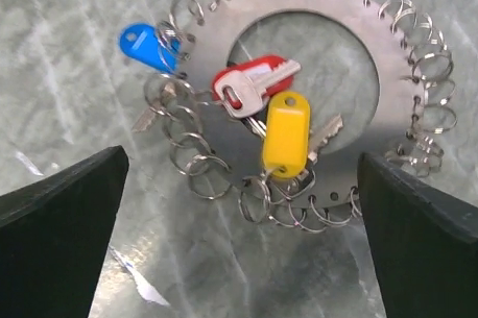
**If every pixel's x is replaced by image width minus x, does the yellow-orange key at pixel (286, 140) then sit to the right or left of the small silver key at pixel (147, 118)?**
Left

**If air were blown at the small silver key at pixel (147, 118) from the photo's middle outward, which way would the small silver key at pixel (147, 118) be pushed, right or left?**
Left

